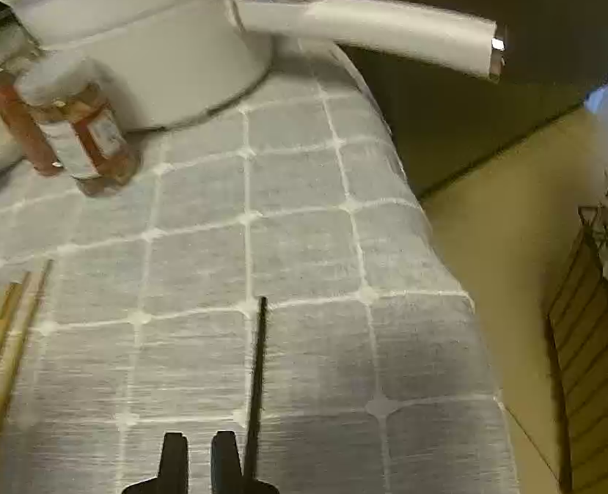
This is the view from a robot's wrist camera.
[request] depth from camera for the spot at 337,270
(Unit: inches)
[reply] Depth: 10.9 in.
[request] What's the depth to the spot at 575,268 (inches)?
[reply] That's 17.9 in.
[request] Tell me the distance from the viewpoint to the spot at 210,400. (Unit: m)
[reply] I'd estimate 0.231 m.
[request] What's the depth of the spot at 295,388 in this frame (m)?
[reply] Maybe 0.232 m.
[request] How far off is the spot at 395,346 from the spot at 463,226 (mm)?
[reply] 507 mm
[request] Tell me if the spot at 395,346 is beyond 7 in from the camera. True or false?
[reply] True
